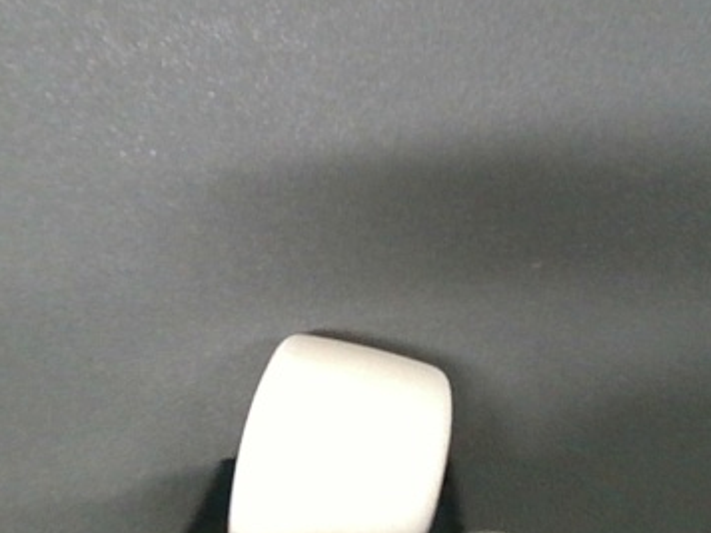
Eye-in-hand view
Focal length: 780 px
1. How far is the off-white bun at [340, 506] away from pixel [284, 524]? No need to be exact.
1 cm
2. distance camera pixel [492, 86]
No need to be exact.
15 cm
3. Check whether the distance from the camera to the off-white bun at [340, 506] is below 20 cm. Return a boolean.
true
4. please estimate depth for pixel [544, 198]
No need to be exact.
15 cm
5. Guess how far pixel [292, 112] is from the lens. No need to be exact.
15 cm
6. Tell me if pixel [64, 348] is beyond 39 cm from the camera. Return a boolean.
false
